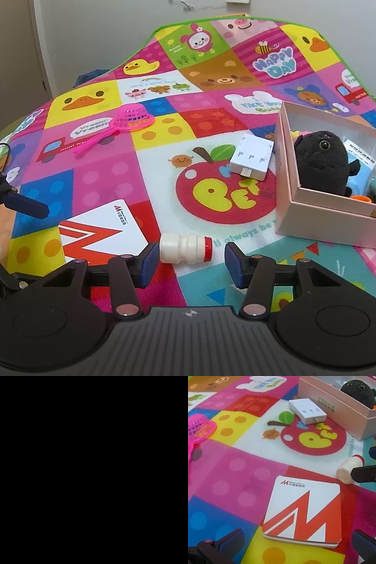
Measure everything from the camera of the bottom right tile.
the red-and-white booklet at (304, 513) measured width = 3.2 inches
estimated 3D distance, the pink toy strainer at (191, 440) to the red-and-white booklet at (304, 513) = 8.9 inches
